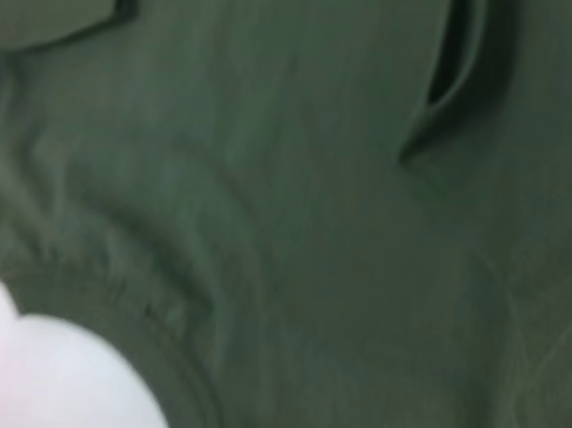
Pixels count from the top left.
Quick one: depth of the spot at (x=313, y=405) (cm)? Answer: 25.8 centimeters from the camera.
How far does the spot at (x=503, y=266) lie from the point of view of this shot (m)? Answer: About 0.219 meters.
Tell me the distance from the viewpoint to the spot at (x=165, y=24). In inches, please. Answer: Approximately 13.1 inches.
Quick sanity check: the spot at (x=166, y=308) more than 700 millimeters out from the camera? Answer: No.
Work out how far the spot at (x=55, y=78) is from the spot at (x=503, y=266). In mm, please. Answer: 258 millimeters or so.
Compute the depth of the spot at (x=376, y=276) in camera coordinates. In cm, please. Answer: The camera is 24.7 centimeters from the spot at (x=376, y=276).
